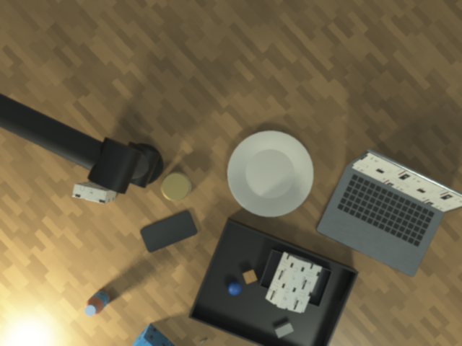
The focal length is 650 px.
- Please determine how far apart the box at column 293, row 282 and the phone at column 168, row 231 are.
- around 0.39 m
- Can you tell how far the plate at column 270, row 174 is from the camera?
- around 1.91 m
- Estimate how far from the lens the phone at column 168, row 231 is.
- around 1.91 m
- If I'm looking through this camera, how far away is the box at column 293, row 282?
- around 1.82 m
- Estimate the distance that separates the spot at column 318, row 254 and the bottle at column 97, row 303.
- around 0.65 m
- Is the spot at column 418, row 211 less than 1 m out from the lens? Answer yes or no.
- no
